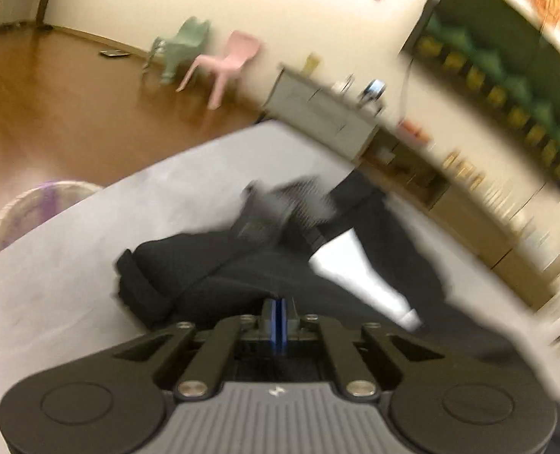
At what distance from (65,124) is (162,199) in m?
1.375

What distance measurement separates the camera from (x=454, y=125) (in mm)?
1491

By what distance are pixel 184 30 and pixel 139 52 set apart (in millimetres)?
682

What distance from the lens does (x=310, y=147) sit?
0.548 m

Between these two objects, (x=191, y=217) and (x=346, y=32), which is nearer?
(x=191, y=217)

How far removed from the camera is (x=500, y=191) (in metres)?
1.396

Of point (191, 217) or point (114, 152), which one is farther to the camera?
point (114, 152)

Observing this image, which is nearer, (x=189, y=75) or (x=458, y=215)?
(x=458, y=215)

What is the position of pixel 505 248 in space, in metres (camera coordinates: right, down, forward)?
(1.361, 0.110, 1.323)

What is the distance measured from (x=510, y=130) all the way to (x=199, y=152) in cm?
182.1

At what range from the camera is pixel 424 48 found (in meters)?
1.269

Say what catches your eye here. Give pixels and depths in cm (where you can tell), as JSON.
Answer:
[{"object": "black garment", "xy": [208, 285]}, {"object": "woven basket", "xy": [29, 217]}, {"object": "grey table", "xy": [67, 267], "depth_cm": 17.8}, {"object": "white sleeve", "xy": [356, 270]}]

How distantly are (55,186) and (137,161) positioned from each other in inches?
29.83

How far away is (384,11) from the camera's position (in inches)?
52.18

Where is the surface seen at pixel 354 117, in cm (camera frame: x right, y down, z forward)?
(40.9, -60.6, 144.8)

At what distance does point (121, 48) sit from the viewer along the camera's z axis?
2182 mm

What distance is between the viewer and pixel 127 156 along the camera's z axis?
111.6cm

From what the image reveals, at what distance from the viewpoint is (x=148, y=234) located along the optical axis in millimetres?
238
